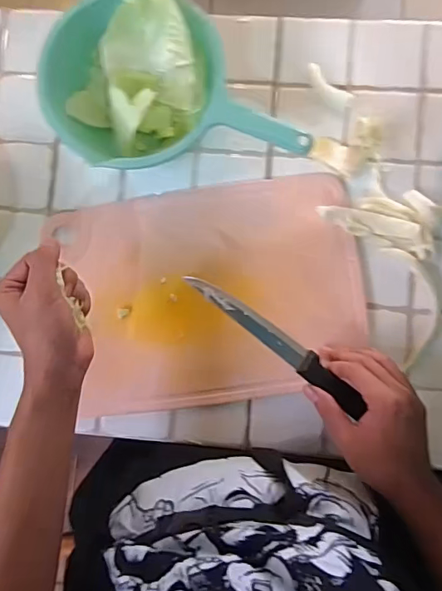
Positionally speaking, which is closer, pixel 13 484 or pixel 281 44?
pixel 13 484

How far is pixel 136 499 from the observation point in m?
0.449

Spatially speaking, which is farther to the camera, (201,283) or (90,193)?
(90,193)

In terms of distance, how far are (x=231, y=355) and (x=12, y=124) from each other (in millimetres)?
395

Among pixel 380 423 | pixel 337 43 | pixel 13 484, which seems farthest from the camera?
pixel 337 43

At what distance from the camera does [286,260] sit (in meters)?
0.526

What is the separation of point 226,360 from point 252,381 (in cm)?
3.7

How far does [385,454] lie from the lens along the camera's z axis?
0.415 m

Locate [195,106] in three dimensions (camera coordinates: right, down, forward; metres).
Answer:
(-0.028, -0.207, 0.516)

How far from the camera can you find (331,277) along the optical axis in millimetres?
518

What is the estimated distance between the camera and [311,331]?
51.1 centimetres

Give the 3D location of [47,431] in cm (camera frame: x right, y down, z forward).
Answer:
(-14.2, 11.1, 38.6)

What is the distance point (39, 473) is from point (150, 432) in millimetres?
156

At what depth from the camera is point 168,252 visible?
0.534 meters

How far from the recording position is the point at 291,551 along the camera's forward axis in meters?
0.320

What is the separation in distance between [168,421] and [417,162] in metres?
0.401

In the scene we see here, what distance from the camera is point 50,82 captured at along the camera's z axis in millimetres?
478

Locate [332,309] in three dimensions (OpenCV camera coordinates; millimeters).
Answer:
(122, 15, 512)

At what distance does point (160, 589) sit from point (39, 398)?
172 millimetres

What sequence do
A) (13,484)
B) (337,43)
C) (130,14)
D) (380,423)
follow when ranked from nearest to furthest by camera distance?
(13,484)
(380,423)
(130,14)
(337,43)

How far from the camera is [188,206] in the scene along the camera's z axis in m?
0.535

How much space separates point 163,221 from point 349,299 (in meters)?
0.224
